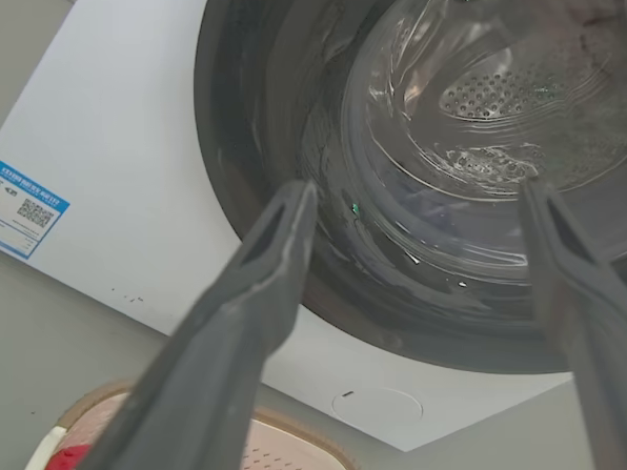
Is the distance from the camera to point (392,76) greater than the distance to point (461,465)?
No.
